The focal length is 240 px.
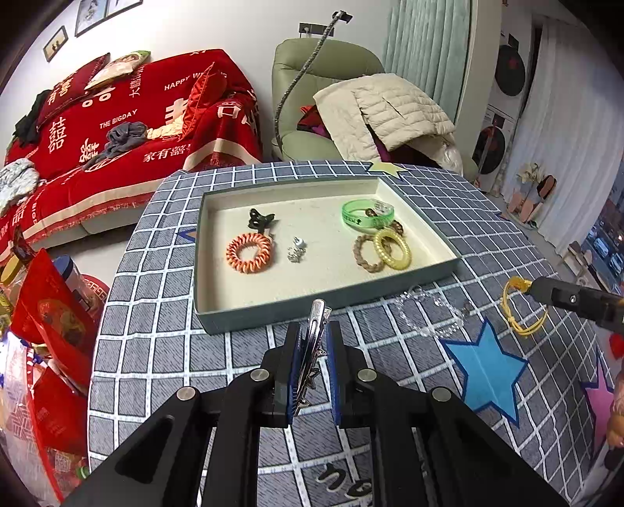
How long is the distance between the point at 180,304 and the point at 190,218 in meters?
0.157

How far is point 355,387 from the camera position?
7.6 centimetres

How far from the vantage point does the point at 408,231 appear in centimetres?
33.3

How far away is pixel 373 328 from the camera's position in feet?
0.719

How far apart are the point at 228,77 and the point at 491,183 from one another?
247.1 centimetres

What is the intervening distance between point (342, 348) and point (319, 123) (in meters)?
1.014

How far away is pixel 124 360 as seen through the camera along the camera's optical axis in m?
0.165

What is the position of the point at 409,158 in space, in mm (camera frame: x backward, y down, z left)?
(-742, -383, -335)

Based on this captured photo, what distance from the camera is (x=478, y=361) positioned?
0.633 feet

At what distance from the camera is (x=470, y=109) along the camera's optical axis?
1010 mm

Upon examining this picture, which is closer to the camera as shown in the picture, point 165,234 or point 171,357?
point 171,357

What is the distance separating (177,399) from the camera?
0.062 meters

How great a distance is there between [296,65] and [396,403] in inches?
55.47

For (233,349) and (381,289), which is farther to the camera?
(381,289)

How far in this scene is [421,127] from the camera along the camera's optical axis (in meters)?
0.616

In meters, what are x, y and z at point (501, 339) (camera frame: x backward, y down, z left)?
(-0.211, 0.085, -0.220)

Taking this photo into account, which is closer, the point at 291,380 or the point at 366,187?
the point at 291,380

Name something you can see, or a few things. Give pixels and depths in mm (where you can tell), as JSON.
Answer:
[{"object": "small silver charm", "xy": [296, 250], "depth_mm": 278}, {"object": "tray", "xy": [273, 304], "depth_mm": 193}, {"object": "green bangle", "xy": [367, 213]}, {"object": "orange coil", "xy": [249, 252], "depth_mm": 274}, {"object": "silver clip", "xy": [315, 332], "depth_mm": 122}, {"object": "yellow coil", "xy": [392, 250], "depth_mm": 297}]
